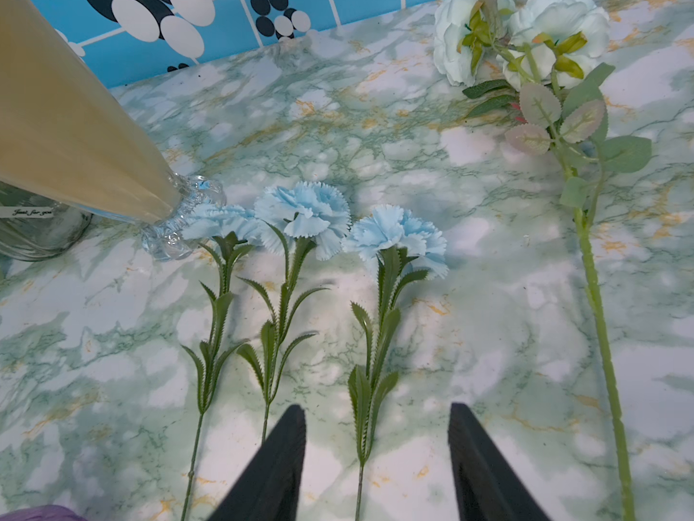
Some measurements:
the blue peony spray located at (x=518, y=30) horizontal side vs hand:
right
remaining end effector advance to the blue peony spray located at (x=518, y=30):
0.239 meters
